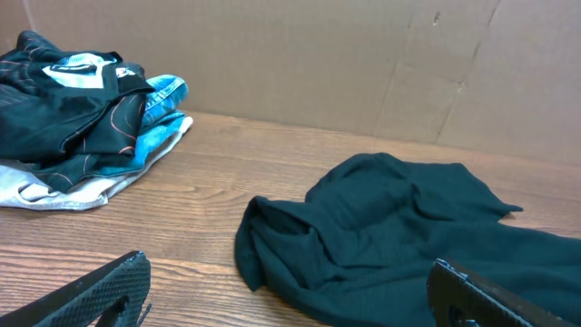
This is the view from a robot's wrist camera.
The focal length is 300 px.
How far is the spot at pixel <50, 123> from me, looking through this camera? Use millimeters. 311 millimeters.
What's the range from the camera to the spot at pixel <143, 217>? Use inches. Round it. 13 inches.
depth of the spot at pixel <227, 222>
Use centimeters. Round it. 35 centimeters.
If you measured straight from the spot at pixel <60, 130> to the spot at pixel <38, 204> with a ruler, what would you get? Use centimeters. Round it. 8 centimeters.
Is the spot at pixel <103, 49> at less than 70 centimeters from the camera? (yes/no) Yes.
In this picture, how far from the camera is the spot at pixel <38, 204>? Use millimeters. 298 millimeters.
